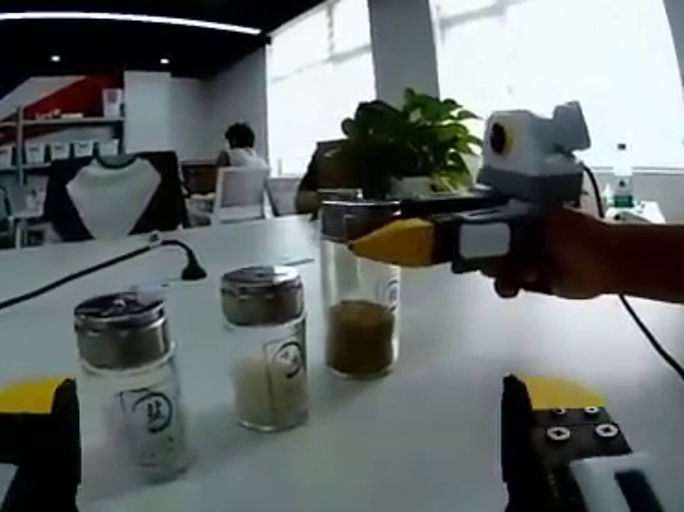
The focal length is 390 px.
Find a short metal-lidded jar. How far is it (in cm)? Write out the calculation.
Position in the image: (361, 289)
Endpoints: (322, 289), (398, 289)
Apparent size = 398 - 322 = 76 px
True size: about 5.1 cm
Distance = focal length * true size / apparent size = 390 * 5.1 / 76 = 26.2 cm
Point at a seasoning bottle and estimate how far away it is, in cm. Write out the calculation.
Position in the image: (263, 298)
Endpoints: (232, 352), (304, 344)
Apparent size = sqrt((304 - 232)^2 + (352 - 344)^2) = 72 px
True size: about 3.8 cm
Distance = focal length * true size / apparent size = 390 * 3.8 / 72 = 20.6 cm
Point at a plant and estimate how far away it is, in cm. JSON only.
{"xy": [418, 139], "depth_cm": 92.5}
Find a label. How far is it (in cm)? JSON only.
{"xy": [152, 409], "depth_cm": 14.5}
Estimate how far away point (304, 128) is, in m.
3.979
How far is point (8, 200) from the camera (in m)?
3.546
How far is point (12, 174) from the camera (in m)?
3.808
